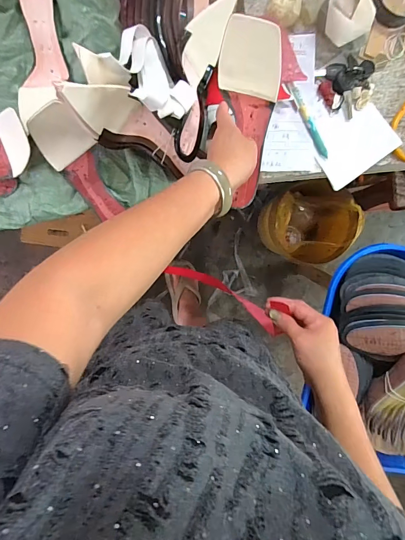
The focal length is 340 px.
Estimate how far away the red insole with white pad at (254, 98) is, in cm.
48.6
